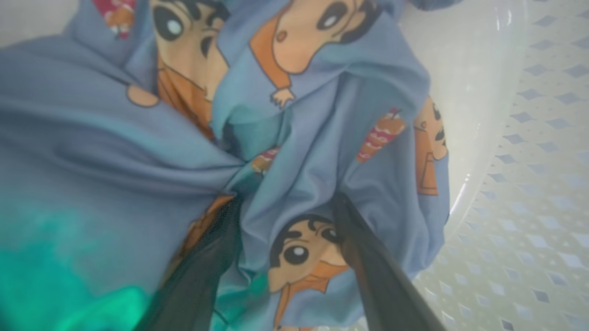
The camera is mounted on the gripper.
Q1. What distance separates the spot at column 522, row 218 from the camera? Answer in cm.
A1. roughly 11.4cm

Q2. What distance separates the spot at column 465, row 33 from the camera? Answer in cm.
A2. roughly 9.5cm

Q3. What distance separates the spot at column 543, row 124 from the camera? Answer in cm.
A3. roughly 10.2cm

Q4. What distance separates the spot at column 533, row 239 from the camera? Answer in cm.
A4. roughly 11.0cm

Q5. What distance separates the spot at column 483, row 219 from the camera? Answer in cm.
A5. roughly 12.9cm

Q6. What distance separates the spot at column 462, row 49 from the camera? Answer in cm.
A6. roughly 9.9cm

